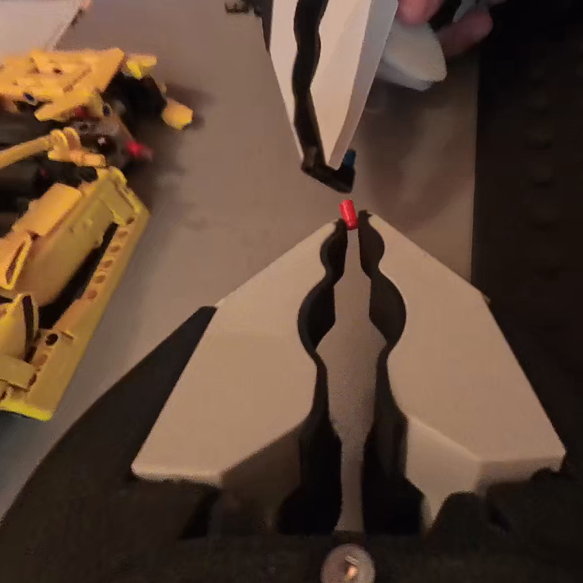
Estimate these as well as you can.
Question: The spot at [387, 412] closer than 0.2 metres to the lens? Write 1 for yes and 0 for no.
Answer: 1

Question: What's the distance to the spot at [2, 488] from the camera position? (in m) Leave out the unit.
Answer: 0.188

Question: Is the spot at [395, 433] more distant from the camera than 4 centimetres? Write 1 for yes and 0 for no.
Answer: 1

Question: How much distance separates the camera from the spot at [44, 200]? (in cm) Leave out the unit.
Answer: 19.7

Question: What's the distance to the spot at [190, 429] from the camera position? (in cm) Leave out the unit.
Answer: 7.5

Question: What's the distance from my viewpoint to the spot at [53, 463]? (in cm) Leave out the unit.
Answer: 7.3

